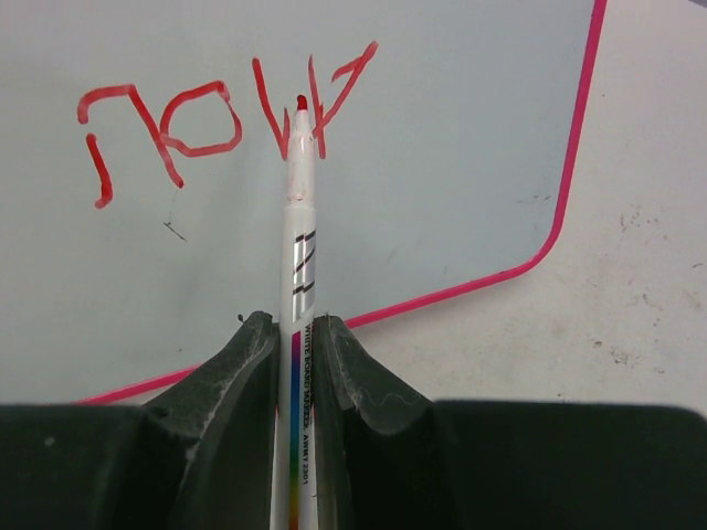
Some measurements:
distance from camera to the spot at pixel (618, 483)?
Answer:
The camera is 3.1 centimeters from the spot at pixel (618, 483).
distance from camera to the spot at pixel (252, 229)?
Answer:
The camera is 18.3 centimeters from the spot at pixel (252, 229).
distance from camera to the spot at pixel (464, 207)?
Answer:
The camera is 22.1 centimeters from the spot at pixel (464, 207).
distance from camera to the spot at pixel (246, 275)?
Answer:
The camera is 19.1 centimeters from the spot at pixel (246, 275).
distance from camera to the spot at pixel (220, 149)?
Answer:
The camera is 16.3 centimeters from the spot at pixel (220, 149).
